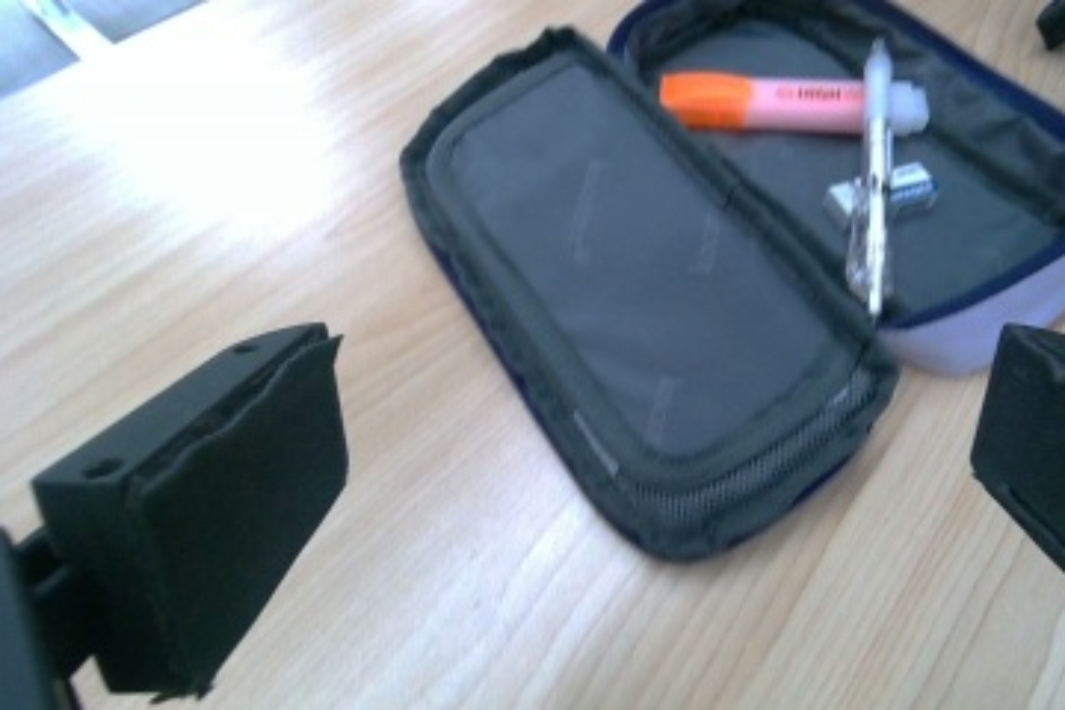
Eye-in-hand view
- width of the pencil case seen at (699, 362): 11 cm.
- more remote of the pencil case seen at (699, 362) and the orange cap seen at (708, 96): The orange cap.
